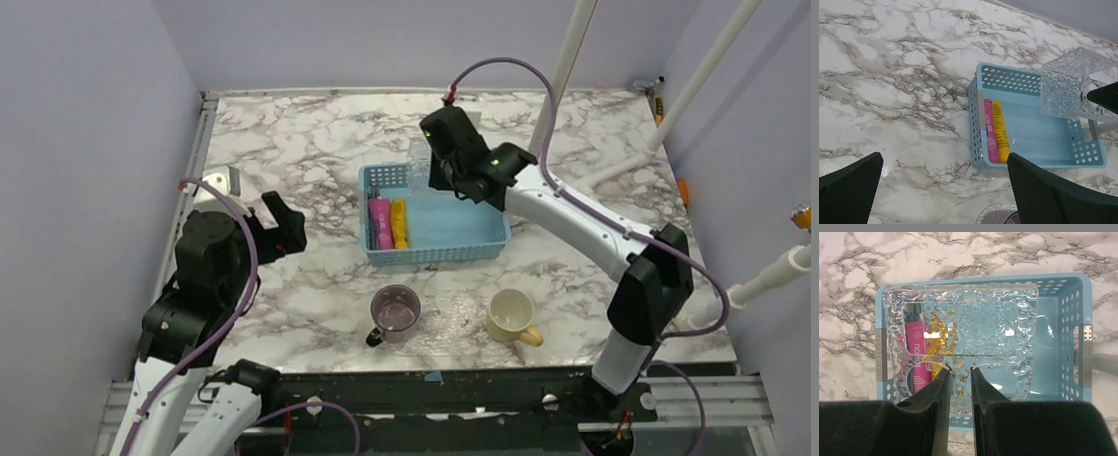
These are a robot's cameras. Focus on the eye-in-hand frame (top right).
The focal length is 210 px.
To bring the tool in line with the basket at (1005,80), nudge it right.
